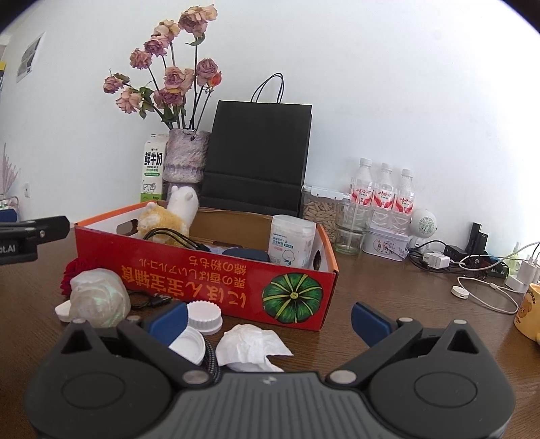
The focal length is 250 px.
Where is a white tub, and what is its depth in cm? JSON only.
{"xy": [292, 240], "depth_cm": 36.7}
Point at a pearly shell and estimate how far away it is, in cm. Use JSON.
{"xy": [100, 301], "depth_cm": 15.8}
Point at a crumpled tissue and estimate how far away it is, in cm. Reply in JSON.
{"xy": [251, 346], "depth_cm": 18.2}
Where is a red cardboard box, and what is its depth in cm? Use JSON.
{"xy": [216, 287], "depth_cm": 24.7}
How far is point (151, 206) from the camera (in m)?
0.333
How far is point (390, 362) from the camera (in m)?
0.064
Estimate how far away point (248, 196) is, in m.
0.606
